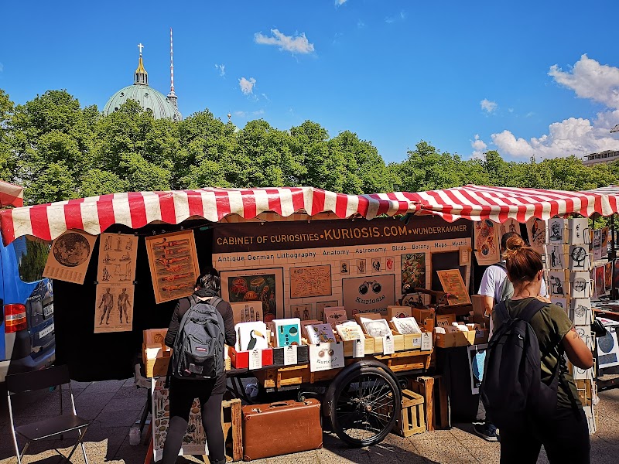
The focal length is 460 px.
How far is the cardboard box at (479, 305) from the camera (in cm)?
522.3
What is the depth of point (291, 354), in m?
4.172
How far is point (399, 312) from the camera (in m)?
5.129
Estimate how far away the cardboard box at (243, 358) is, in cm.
407.0
